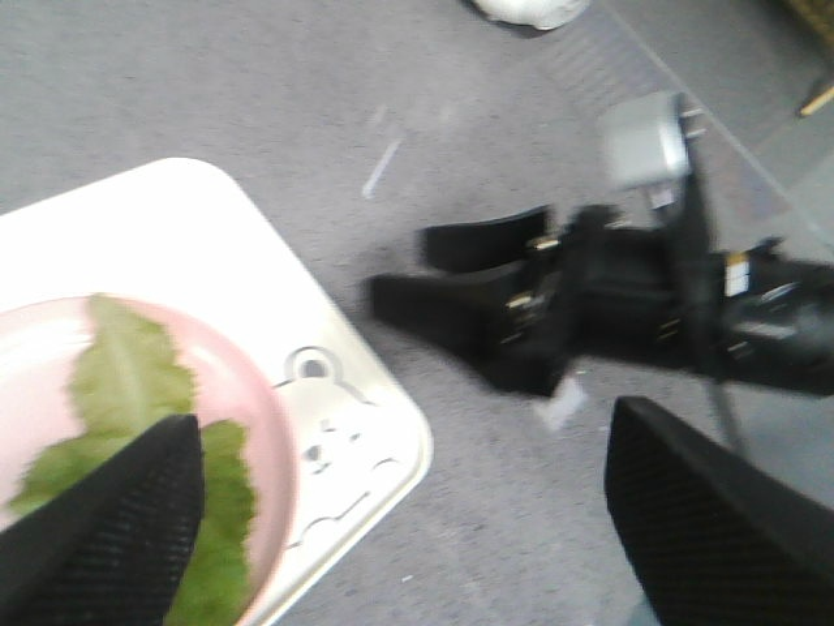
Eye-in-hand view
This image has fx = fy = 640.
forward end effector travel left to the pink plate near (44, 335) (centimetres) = 22.3
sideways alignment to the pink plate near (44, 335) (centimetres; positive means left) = 19.2
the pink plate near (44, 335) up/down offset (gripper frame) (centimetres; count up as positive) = -8.4
